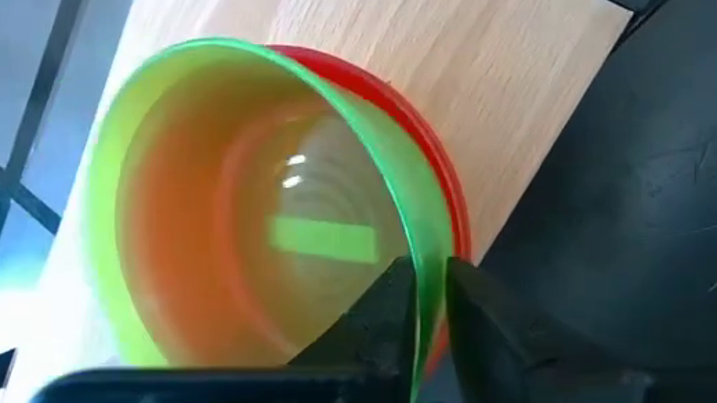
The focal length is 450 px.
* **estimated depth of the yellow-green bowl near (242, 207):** 6.9 in.
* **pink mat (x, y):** Pink mat not found.
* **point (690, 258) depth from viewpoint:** 7.3 in.
